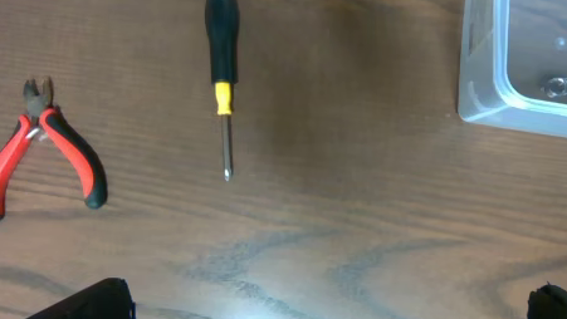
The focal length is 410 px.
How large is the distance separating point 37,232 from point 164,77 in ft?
0.485

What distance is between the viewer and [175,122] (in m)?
0.327

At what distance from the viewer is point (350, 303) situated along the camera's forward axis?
30.2cm

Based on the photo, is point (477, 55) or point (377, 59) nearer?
point (477, 55)

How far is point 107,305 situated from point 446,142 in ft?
0.925

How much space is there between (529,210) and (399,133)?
0.397ft

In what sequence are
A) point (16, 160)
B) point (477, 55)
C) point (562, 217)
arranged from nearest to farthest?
point (477, 55)
point (562, 217)
point (16, 160)

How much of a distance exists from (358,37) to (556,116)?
162 millimetres

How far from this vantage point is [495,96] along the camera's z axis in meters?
0.226

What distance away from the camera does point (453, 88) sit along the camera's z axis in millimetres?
319

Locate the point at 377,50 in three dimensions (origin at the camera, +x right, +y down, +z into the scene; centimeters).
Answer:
(7.7, -8.9, 32.6)

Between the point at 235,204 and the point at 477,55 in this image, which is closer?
the point at 477,55

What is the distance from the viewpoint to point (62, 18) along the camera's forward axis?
34.2cm

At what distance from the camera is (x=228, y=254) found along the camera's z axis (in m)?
0.312

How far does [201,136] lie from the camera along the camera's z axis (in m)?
0.324

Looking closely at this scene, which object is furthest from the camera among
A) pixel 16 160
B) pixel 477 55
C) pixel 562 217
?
pixel 16 160

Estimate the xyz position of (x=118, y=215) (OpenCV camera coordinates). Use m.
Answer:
(-0.121, 0.042, 0.320)

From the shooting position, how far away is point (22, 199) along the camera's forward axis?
325mm

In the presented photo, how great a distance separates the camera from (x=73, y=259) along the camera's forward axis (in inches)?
12.51

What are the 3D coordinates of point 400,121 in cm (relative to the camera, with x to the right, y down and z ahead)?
(9.3, -3.1, 31.8)

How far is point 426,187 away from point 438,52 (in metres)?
0.113

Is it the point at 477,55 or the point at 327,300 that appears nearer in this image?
the point at 477,55

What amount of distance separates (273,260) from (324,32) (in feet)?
0.608
